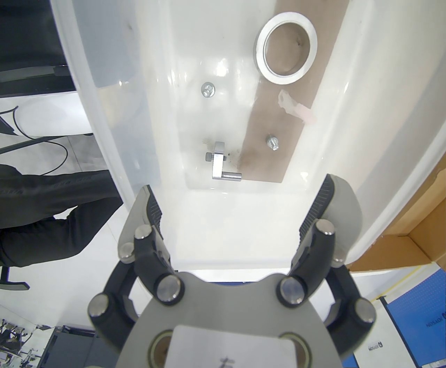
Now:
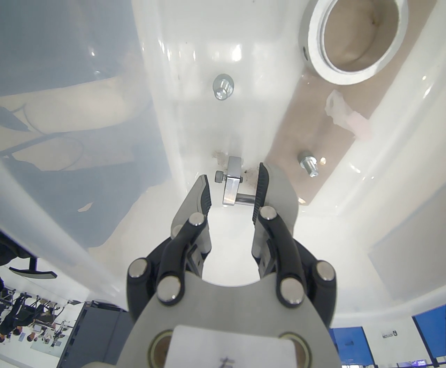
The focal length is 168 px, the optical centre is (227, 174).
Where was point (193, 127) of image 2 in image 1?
[188, 119]
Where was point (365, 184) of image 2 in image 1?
[321, 162]
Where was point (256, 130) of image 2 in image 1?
[233, 120]
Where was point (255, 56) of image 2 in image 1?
[228, 69]
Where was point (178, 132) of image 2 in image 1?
[177, 122]
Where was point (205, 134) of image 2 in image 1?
[197, 124]
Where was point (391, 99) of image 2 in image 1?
[323, 94]
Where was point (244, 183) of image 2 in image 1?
[228, 163]
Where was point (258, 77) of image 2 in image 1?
[230, 82]
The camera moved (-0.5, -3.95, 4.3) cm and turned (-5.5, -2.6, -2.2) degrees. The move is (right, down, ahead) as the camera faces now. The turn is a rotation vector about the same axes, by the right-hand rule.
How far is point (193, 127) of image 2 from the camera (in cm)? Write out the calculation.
Same point in image 1: (188, 119)
Lens distortion: small
With the camera's turn undone = (188, 119) rotated by (5.5, 2.6, 2.2) degrees = (197, 100)
Disparity in y = 100 − 127 = -27 px
Pixels from centre = 100 − 174 = -74 px
Depth = (focal length × move down − pixels from centre × move ahead) ÷ disparity = (168 × (-3.95) − (-74) × 4.3) ÷ (-27) = (-663.6 − (-318.2)) ÷ (-27) = -345.4 ÷ (-27) = 12.8 cm
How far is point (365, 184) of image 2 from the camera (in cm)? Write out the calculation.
Same point in image 1: (321, 162)
Lens distortion: small
With the camera's turn undone = (321, 162) rotated by (5.5, 2.6, 2.2) degrees = (333, 149)
Disparity in y = 149 − 184 = -35 px
Pixels from centre = 149 − 174 = -25 px
Depth = (focal length × move down − pixels from centre × move ahead) ÷ disparity = (168 × (-3.95) − (-25) × 4.3) ÷ (-35) = (-663.6 − (-107.5)) ÷ (-35) = -556.1 ÷ (-35) = 15.9 cm
